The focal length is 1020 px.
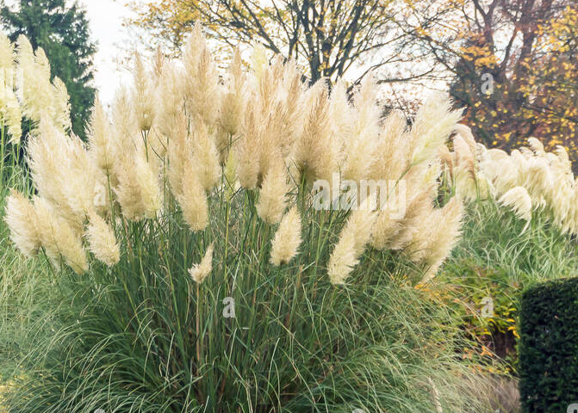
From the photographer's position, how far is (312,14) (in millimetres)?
21785

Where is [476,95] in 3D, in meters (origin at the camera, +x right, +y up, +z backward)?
(4.29, 2.53, -23.22)

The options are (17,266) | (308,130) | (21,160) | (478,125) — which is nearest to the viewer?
(308,130)

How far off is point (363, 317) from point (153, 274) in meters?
1.38

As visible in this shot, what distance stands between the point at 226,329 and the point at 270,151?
113 centimetres

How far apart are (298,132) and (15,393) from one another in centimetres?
254

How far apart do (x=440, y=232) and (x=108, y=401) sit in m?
2.29

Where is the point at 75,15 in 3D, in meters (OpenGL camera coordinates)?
(-6.89, 6.17, -33.90)

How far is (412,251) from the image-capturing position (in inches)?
258

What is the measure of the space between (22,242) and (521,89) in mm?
16825

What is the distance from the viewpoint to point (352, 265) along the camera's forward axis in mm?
6156

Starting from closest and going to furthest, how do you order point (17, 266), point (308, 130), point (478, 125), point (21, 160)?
1. point (308, 130)
2. point (17, 266)
3. point (21, 160)
4. point (478, 125)

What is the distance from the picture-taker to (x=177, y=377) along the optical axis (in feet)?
20.5

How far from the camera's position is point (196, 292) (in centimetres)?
634

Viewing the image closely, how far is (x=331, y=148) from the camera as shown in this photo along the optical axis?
20.9 feet

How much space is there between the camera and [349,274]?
6.53m

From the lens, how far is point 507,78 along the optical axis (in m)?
23.8

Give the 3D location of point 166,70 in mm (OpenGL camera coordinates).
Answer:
(-764, 851, -6525)

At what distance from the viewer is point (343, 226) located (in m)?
6.74

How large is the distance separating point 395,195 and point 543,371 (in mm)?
1591

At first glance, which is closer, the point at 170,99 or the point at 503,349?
the point at 170,99

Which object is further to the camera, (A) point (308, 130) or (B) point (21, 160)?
(B) point (21, 160)

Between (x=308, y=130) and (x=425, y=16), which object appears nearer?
(x=308, y=130)
